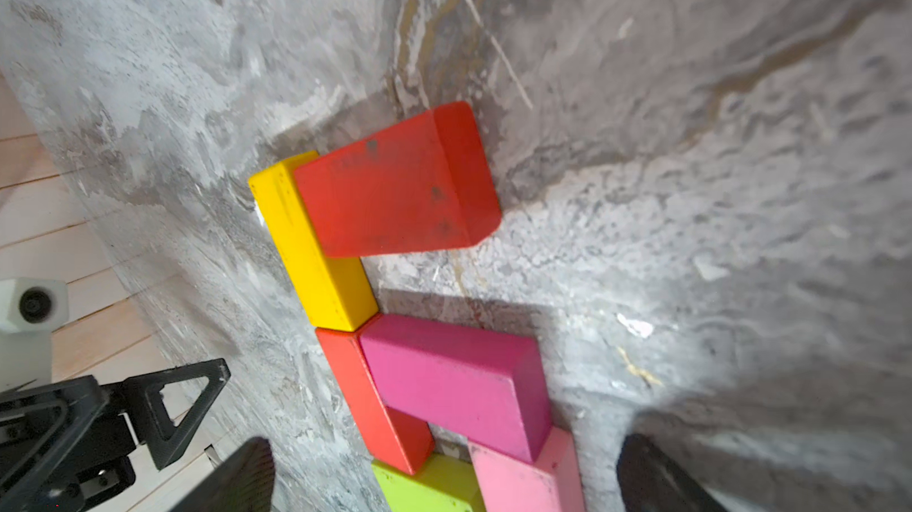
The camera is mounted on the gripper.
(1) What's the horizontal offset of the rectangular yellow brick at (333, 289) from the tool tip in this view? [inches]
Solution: left: 1.6
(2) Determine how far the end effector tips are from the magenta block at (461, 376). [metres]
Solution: 0.020
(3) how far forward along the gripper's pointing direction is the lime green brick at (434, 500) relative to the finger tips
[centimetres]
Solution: 2.8
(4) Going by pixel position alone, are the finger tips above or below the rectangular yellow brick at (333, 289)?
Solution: below
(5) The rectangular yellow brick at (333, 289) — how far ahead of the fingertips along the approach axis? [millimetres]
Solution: 49
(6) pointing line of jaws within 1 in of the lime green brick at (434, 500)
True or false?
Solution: false
